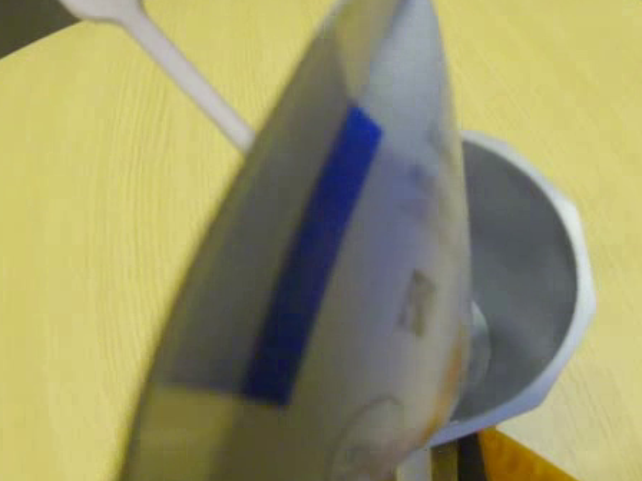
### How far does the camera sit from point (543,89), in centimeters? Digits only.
22.9

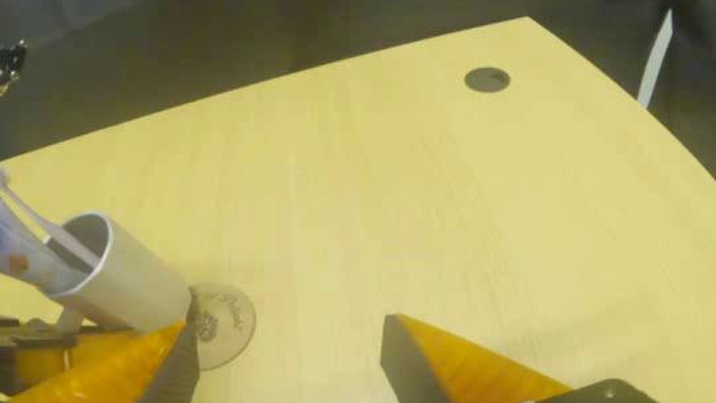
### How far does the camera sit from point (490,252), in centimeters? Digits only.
33.3

